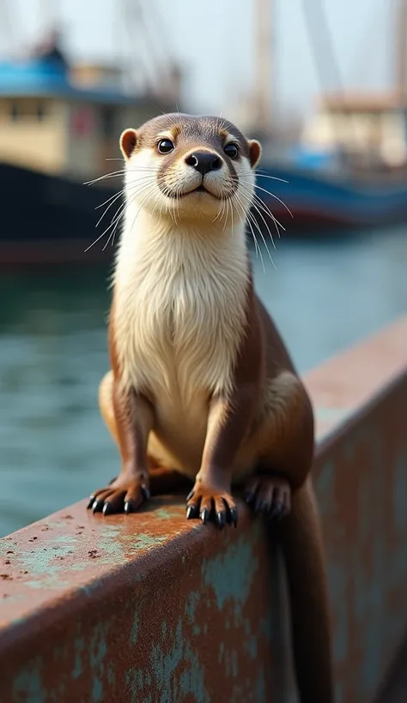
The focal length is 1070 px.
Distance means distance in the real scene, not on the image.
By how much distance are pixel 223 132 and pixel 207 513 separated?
2.50 ft

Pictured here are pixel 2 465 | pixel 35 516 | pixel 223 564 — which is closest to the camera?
pixel 223 564

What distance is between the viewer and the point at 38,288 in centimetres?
1543

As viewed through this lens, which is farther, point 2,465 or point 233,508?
point 2,465

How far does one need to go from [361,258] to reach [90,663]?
69.8 feet

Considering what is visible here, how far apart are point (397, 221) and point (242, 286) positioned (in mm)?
34055

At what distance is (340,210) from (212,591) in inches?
1116

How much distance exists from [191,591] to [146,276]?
0.67m

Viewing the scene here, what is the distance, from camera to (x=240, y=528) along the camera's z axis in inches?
82.0

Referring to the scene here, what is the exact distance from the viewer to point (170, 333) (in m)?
2.14

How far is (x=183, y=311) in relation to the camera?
6.98ft

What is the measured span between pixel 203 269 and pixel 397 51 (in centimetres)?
4823

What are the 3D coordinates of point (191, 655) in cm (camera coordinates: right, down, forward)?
(-2, 51, 180)

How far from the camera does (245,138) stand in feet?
7.50

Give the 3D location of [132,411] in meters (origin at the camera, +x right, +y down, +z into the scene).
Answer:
(-0.14, 0.12, 2.16)

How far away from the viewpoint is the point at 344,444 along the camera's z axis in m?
2.88

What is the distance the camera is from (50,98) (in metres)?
20.5

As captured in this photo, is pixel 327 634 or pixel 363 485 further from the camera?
pixel 363 485

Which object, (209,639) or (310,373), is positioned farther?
(310,373)

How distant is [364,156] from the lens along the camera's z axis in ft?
116

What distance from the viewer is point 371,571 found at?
3.14 m

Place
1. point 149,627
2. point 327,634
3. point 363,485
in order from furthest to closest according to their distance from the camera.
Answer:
point 363,485, point 327,634, point 149,627

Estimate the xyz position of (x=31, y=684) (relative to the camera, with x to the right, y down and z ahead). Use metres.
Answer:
(-0.21, 0.41, 1.32)
